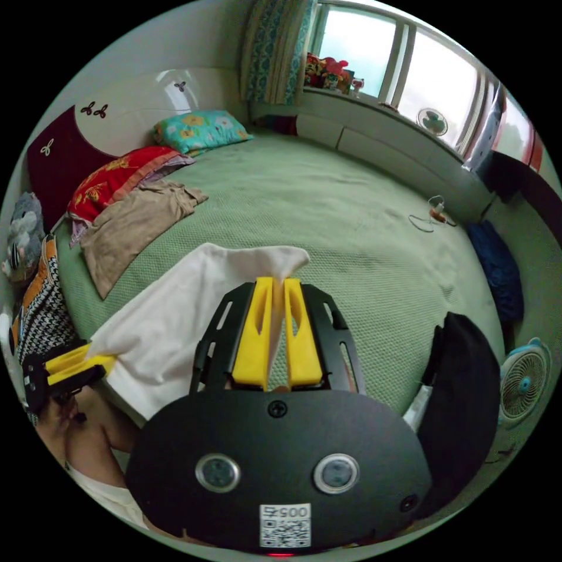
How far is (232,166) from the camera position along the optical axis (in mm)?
671

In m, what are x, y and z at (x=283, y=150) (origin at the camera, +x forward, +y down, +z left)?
(0.890, -0.860, -0.011)

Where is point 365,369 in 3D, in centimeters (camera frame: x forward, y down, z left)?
(26.0, 16.5, -15.9)

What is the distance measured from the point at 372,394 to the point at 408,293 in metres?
0.290

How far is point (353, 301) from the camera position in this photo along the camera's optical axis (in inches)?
13.58

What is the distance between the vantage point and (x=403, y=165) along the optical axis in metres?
0.970

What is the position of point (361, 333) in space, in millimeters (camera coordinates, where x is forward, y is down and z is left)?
(306, 108, -166)

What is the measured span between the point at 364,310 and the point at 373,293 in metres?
0.058

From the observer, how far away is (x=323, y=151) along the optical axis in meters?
1.036

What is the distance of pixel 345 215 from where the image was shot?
1.739 feet

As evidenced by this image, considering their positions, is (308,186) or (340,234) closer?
(340,234)

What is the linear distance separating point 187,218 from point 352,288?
498mm

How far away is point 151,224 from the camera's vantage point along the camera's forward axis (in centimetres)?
37.5

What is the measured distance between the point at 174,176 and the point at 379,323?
988 millimetres

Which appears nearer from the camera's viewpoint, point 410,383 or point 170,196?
point 410,383

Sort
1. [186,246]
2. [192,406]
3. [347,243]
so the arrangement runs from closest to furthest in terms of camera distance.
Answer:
[192,406] < [186,246] < [347,243]

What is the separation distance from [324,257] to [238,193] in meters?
0.373

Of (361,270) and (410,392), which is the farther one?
(361,270)

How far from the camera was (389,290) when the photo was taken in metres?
0.372

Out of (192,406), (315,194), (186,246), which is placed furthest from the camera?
(315,194)

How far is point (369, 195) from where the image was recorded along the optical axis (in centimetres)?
70.0

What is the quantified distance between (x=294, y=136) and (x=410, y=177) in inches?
44.07

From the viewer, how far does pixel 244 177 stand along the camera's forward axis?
598 millimetres
